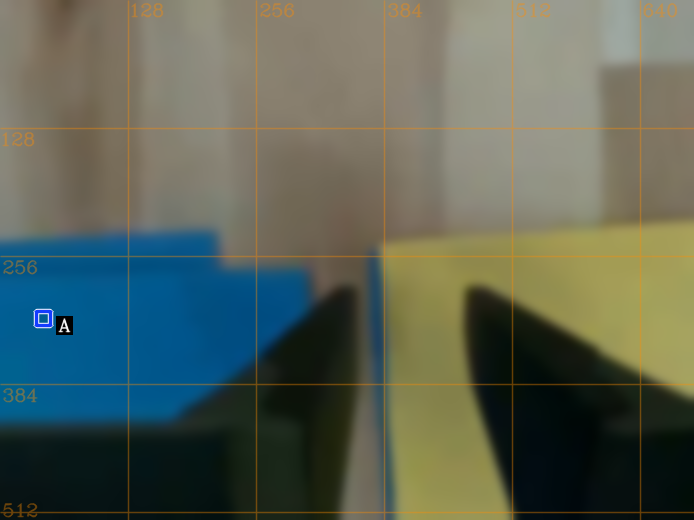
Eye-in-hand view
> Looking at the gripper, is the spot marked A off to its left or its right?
left
